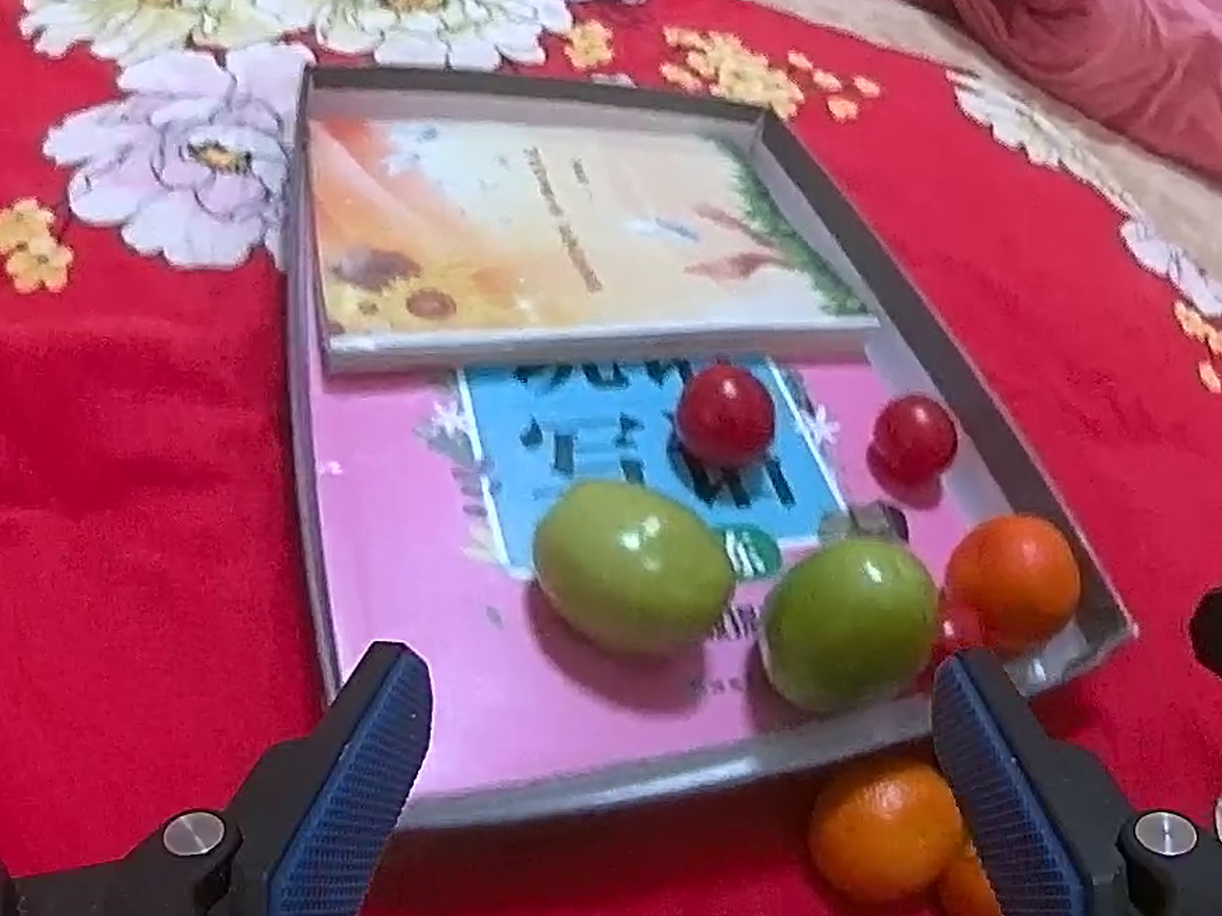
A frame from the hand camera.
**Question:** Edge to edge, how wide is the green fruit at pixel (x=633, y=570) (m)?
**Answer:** 0.047m

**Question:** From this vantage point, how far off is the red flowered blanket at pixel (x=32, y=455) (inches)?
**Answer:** 7.6in

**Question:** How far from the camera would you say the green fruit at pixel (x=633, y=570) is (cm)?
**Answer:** 19.5cm

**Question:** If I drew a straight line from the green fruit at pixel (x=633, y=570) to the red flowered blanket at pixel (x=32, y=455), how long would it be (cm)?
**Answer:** 17.4cm

